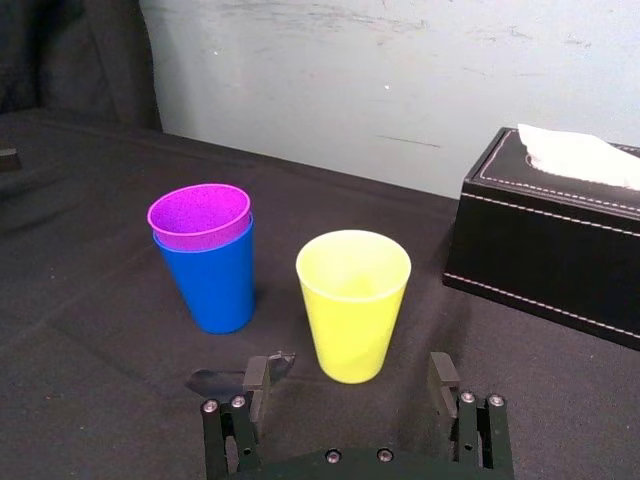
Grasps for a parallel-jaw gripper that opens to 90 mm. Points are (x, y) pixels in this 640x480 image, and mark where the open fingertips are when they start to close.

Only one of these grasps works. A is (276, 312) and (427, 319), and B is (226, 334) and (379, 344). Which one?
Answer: A

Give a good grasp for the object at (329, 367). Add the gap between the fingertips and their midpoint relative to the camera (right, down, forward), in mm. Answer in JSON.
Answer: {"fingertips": [[282, 297], [422, 303]], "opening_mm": 83, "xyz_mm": [17, 32, 236]}

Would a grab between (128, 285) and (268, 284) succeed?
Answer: No

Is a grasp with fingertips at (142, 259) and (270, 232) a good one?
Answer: Yes

